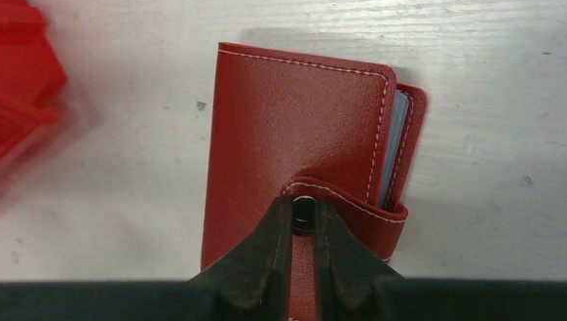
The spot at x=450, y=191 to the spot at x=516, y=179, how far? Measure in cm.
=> Approx. 2.2 cm.
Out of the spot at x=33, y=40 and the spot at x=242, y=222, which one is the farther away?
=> The spot at x=33, y=40.
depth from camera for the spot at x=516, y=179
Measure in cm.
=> Approx. 13.3 cm.
